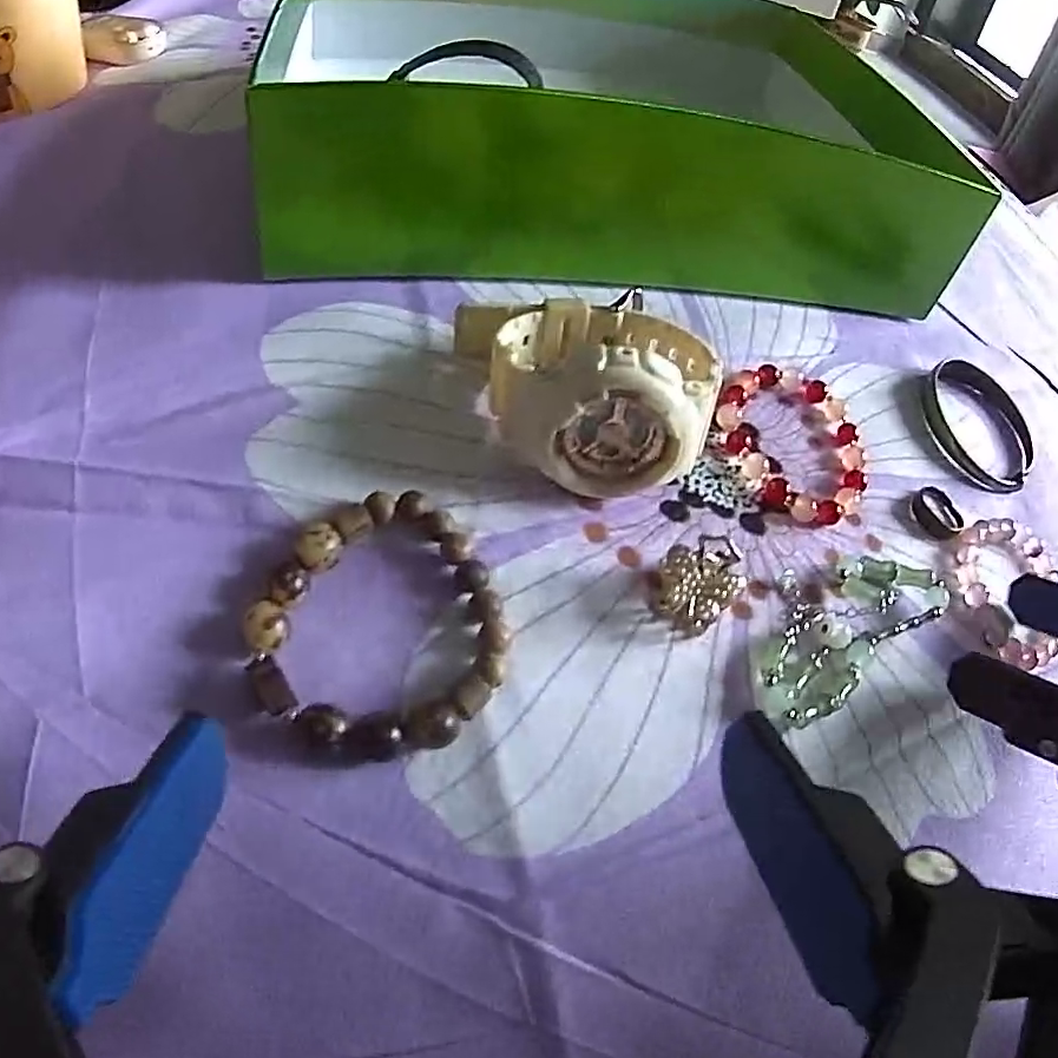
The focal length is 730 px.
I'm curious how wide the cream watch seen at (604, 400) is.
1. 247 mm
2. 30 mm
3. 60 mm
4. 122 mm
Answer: 3. 60 mm
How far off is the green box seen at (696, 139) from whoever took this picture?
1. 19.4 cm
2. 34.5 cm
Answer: 1. 19.4 cm
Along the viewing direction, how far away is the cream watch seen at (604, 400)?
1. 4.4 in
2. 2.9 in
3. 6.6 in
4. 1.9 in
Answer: 3. 6.6 in
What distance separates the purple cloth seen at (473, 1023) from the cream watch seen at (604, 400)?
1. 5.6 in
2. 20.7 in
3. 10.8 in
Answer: 1. 5.6 in
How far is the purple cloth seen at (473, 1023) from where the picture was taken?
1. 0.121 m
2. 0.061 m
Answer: 1. 0.121 m
